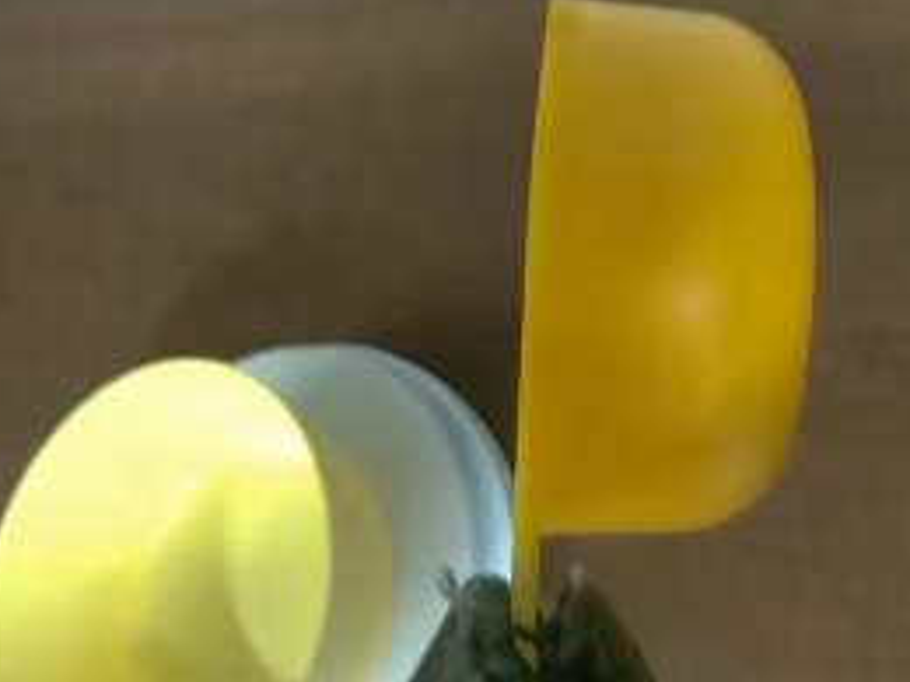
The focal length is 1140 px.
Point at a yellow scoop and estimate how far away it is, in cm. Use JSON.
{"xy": [673, 187], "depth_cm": 10.1}
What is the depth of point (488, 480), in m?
0.328
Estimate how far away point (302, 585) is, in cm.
32.3
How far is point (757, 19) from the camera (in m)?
0.379
